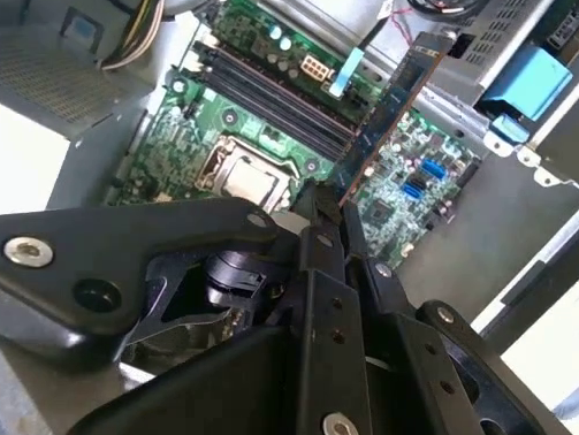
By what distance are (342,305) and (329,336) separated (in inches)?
0.50

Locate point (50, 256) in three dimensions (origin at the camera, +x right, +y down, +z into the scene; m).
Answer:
(-0.037, 0.006, 0.071)

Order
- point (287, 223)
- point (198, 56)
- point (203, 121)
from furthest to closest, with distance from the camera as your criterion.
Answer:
point (203, 121)
point (198, 56)
point (287, 223)

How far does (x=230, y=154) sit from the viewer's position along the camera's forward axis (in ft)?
1.206

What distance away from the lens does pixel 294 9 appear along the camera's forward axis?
33.7cm

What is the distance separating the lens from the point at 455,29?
29.0 cm

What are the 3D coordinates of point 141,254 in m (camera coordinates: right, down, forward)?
(-0.026, 0.007, 0.081)

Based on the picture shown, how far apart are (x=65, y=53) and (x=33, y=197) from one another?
13.7 centimetres

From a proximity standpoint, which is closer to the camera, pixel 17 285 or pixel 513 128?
pixel 17 285

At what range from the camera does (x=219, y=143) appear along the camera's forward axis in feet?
1.203

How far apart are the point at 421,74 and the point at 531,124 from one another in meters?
0.109

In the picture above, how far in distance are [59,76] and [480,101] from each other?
0.242 metres

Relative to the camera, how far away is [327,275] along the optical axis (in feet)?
0.333

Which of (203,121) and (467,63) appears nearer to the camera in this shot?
(467,63)

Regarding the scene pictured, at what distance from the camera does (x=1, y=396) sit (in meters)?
0.064

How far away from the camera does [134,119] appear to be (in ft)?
1.133

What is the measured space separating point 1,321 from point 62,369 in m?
0.011

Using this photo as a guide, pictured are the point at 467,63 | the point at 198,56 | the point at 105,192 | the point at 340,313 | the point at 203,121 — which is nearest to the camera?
the point at 340,313

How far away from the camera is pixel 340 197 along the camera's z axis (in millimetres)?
155

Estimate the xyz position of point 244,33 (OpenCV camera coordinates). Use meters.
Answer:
(-0.032, -0.133, 0.335)

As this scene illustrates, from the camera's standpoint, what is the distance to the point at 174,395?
0.208 ft

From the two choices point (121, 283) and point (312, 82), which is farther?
point (312, 82)

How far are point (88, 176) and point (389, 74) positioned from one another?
23.4 centimetres
